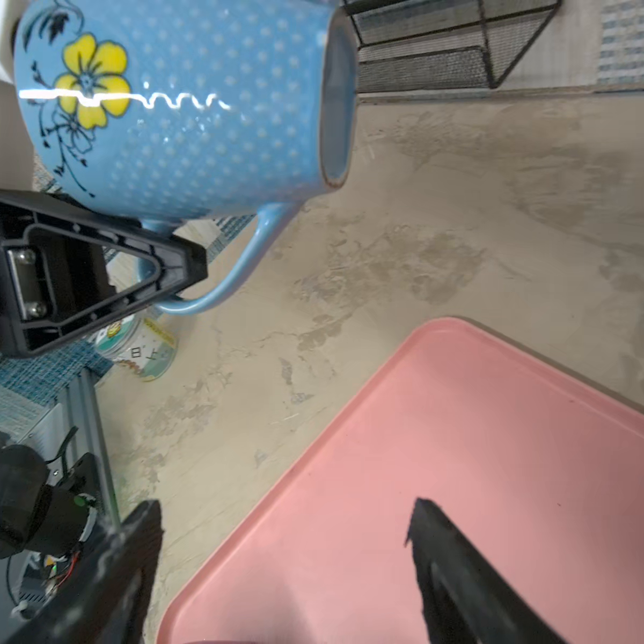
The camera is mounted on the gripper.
Would the blue mug located at column 190, row 103 sit on the left once the photo is rotated through 180 degrees?
A. yes B. no

B

To tow the pink tray located at column 641, row 540 toward the nearer side edge of the picture, do you pull it right?
A. no B. yes

B

Where, right or left, would the blue mug located at column 190, row 103 be in a top-bottom flipped copy of the picture?
A. right B. left

B

